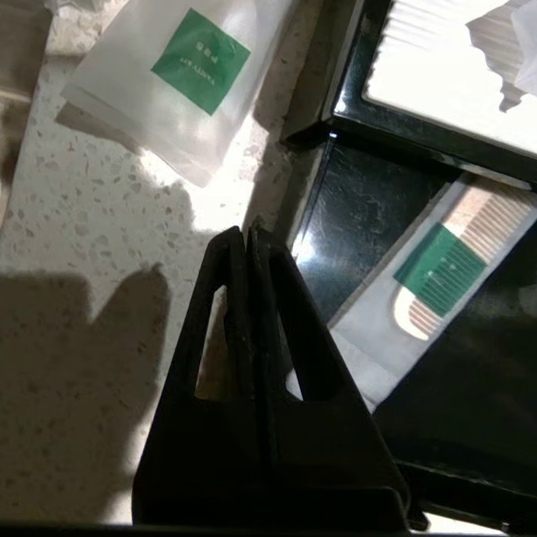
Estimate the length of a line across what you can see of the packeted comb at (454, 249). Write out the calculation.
Physical size ≈ 2.9 cm
Edge pixels: (431, 229), (482, 274)
Apparent size = √((482 − 431)² + (274 − 229)²) = 68 px
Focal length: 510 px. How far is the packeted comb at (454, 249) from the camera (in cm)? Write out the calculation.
Distance from the camera = focal length × physical size / apparent size = 510 × 2.9 / 68 = 21.8 cm
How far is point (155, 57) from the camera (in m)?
0.181
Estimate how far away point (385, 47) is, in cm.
14.7
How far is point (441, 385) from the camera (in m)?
0.217
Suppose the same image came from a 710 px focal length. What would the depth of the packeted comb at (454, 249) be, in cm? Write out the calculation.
Distance from the camera = focal length × physical size / apparent size = 710 × 2.9 / 68 = 30.3 cm
